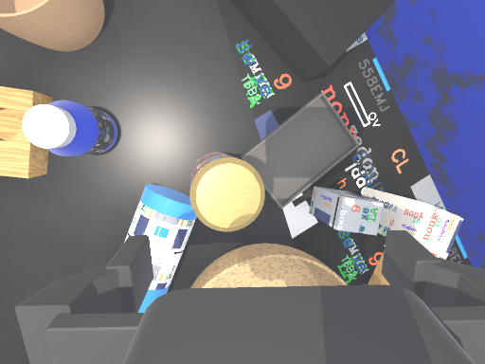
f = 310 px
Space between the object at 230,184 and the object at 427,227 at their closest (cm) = 15
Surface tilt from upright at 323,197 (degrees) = 0
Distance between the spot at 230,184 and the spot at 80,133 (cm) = 12
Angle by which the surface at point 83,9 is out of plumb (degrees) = 3
